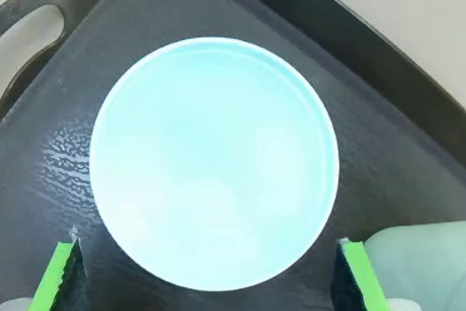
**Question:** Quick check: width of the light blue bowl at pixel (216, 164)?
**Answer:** I'd put it at 11.0 centimetres.

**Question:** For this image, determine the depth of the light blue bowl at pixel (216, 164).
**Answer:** I'd say 19.9 centimetres.

